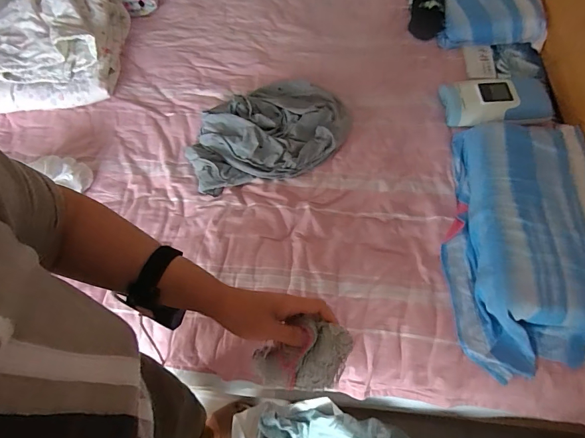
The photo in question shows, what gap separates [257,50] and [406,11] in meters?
0.620

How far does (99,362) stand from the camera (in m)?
0.269

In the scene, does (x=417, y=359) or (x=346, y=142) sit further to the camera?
(x=346, y=142)

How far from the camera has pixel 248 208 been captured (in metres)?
1.017

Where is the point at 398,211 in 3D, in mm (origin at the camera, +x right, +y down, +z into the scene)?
(287, -22, 1018)

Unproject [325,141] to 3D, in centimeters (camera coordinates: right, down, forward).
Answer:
(9.5, -22.9, 109.3)

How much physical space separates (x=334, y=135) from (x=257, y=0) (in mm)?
848

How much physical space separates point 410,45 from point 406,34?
0.250ft

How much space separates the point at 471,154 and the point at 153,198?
2.945ft

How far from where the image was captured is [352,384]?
82.6 cm

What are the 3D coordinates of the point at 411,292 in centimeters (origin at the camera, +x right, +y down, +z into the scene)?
(28.1, 17.3, 89.4)

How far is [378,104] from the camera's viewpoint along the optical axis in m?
1.160

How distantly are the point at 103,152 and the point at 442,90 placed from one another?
1057 millimetres

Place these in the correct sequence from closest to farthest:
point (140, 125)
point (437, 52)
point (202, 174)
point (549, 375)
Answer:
point (549, 375), point (202, 174), point (140, 125), point (437, 52)

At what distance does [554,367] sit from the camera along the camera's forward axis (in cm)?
79.1

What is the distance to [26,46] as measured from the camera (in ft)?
3.859

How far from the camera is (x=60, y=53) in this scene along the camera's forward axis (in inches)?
46.25

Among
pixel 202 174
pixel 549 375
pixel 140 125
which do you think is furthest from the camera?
pixel 140 125

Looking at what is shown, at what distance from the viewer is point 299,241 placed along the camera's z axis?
0.967 m

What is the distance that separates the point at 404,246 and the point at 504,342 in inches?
11.57

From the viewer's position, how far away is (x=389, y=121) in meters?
1.132

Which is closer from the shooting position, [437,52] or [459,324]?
[459,324]

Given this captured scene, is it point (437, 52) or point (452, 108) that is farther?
point (437, 52)
